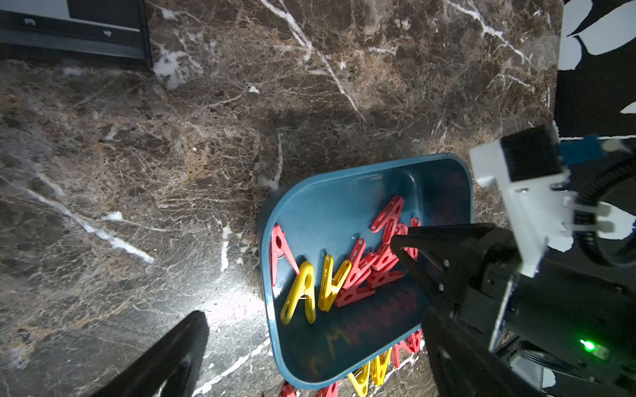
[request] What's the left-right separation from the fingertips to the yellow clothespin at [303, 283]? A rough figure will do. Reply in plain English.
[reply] 1 centimetre left to line up with the yellow clothespin at [303, 283].
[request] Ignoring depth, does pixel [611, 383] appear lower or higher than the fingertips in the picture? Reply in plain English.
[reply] Pixel [611, 383] is lower in the picture.
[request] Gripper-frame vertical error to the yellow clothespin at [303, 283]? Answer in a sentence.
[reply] The TCP, moving up or down in gripper coordinates to center on the yellow clothespin at [303, 283], needs to go 8.7 cm down.
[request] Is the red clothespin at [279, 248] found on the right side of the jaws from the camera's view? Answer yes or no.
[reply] No
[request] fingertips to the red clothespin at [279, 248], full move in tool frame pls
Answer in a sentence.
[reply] In the end effector's own frame, reaching the red clothespin at [279, 248] takes a move of 3.1 cm left, 5.0 cm down and 10.2 cm forward.
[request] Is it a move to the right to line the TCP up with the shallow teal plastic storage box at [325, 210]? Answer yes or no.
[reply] Yes
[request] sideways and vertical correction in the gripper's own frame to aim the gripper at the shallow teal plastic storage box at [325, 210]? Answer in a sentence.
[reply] The in-plane displacement from the gripper axis to the shallow teal plastic storage box at [325, 210] amounts to 1.4 cm right and 3.7 cm down.
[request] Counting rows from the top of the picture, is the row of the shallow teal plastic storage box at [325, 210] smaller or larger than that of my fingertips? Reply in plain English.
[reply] The row number is smaller for the shallow teal plastic storage box at [325, 210].
